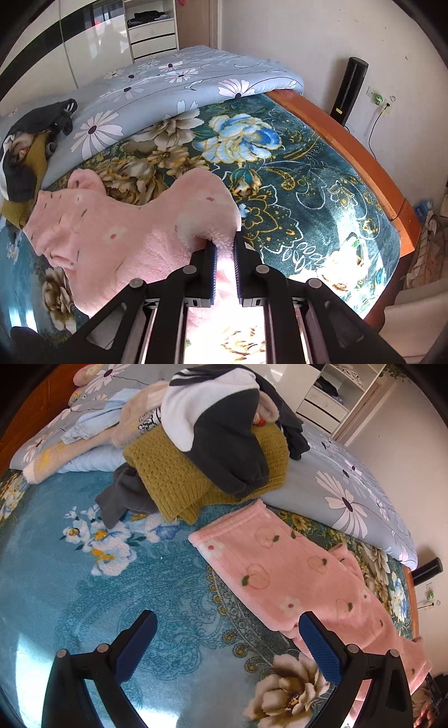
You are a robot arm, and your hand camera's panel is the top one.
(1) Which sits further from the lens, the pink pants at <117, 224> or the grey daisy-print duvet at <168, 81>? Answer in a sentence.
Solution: Comparing the grey daisy-print duvet at <168, 81> with the pink pants at <117, 224>, the object at greater depth is the grey daisy-print duvet.
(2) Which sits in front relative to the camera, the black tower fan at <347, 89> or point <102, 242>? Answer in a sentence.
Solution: Looking at the black tower fan at <347, 89> and point <102, 242>, what sits nearer the lens is point <102, 242>.
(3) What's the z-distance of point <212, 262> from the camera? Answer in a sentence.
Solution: The camera is separated from point <212, 262> by 8 cm.
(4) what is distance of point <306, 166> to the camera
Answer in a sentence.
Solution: From the viewpoint of this photo, point <306, 166> is 34 cm away.
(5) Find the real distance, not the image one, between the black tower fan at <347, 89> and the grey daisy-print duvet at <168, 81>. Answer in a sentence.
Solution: The distance separating the black tower fan at <347, 89> and the grey daisy-print duvet at <168, 81> is roughly 121 cm.
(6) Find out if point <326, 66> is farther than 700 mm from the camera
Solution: Yes
